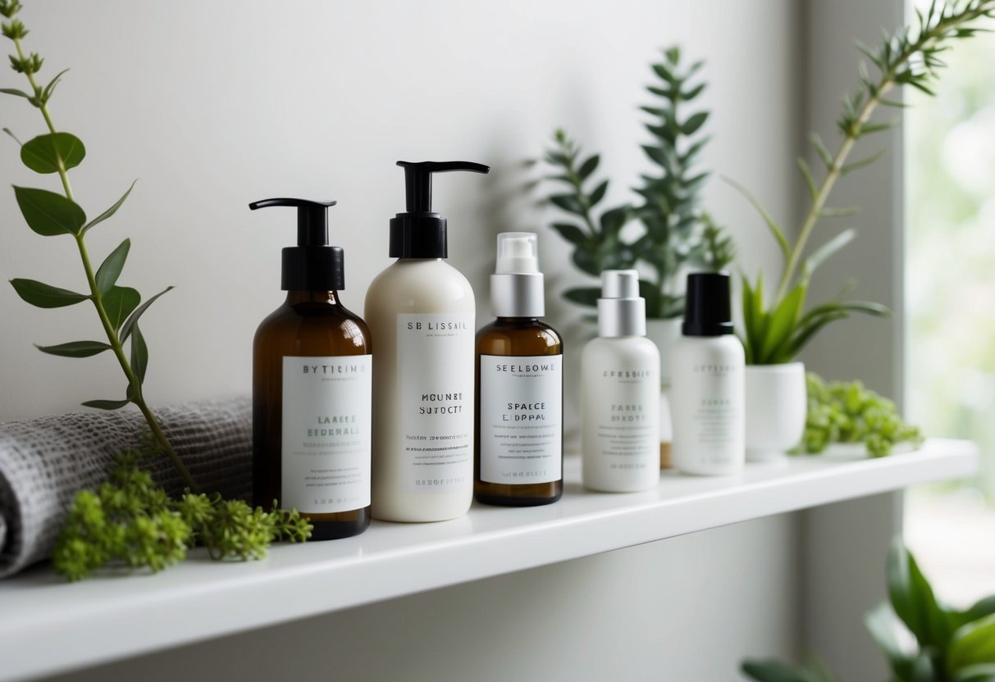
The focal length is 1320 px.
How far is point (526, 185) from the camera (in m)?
0.923
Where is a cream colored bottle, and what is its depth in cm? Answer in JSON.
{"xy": [423, 364], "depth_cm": 71.1}
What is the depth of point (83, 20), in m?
0.728
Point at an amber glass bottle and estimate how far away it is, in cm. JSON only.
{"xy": [312, 390], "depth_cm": 67.1}
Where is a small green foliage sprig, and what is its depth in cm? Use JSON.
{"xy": [657, 193], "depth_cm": 94.9}
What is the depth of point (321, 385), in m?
0.672
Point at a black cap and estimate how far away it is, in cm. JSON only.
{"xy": [420, 213], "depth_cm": 73.3}
